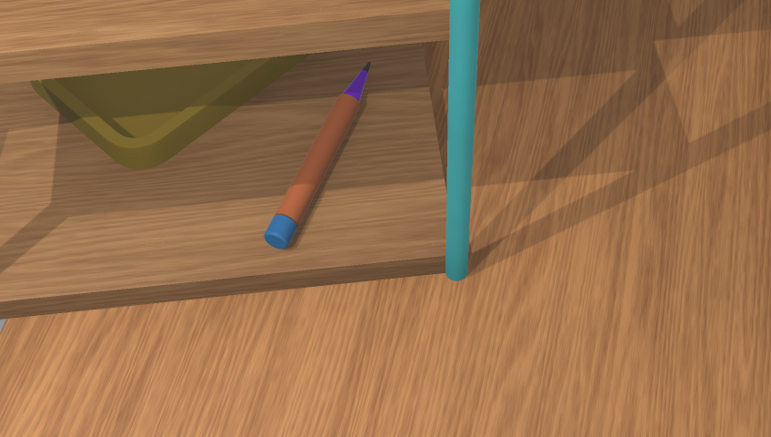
From the viewpoint of this photo, the marker located at 315,165 is 22.9 inches away.
The surface at 480,179 sits 24.1 inches from the camera.
The actual distance between the marker located at 315,165 and the surface at 209,228 is close to 2.6 inches.
The estimated depth of the surface at 371,225 from the camera is 22.6 inches.
